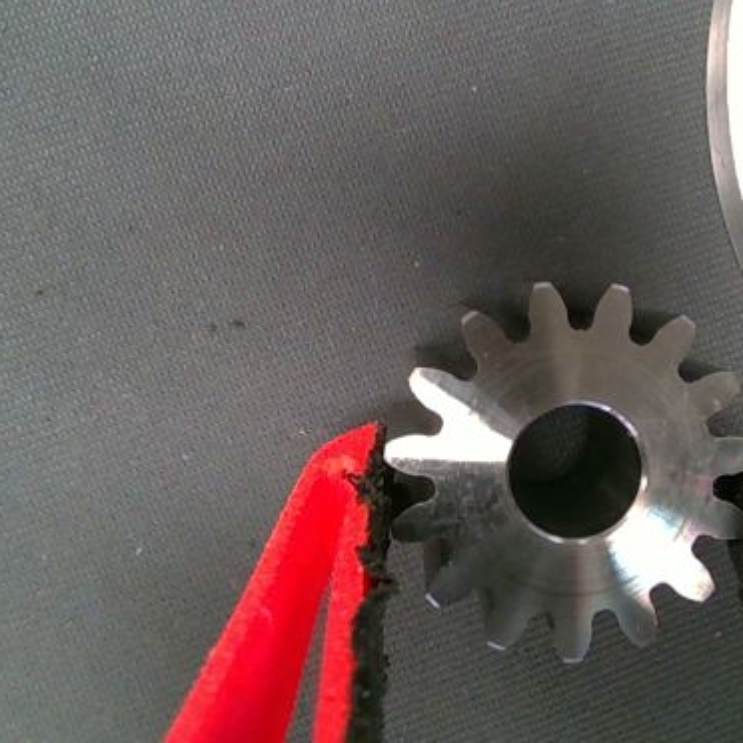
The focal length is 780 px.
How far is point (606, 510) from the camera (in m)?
0.089
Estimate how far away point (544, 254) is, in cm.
10.6
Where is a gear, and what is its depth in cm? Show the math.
Position in the image: (572, 544)
Endpoints: (391, 439), (712, 493)
Size in pixels = √((712 − 391)² + (493 − 439)²) = 326 px
Physical size ≈ 3.8 cm
Depth = focal length × physical size / size in pixels = 780 × 3.8 / 326 = 9.1 cm
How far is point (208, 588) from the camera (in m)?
0.100
